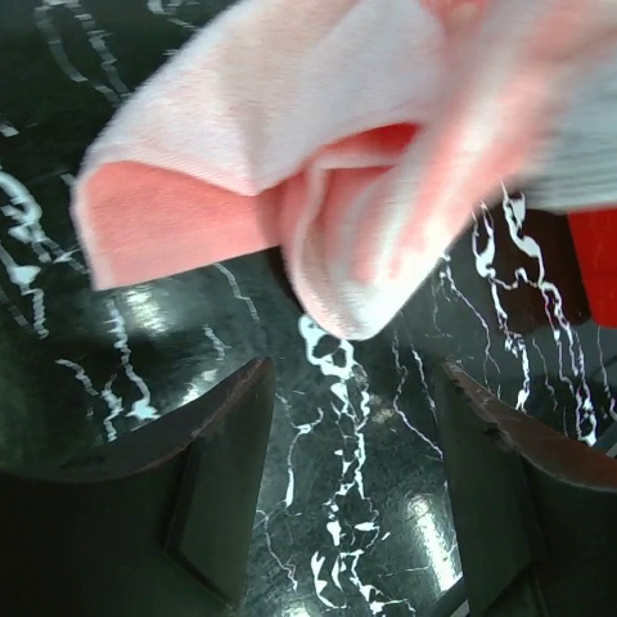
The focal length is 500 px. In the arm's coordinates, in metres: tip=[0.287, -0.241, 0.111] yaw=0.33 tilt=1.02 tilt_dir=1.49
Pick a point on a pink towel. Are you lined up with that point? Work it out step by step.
Pink towel: pixel (253, 108)
Spot straight below the gripper: (234, 358)
Error right in the image ~ 0.001 m
Error up in the image ~ 0.113 m
Image right, in the arm's axes = (cos(yaw), sin(yaw)) = (cos(0.33), sin(0.33)) = (0.946, 0.324)
Image up, in the arm's axes = (-sin(yaw), cos(yaw)) = (-0.324, 0.946)
Move = error right * image right + error up * image up = 0.001 * (0.946, 0.324) + 0.113 * (-0.324, 0.946) = (-0.036, 0.107) m
New position = tip + move = (0.287, -0.241) + (-0.036, 0.107) = (0.251, -0.134) m
Distance to move = sqrt((-0.036)**2 + 0.107**2) = 0.113 m
Lined up (within 0.02 m)? 0.113 >= 0.02, so no
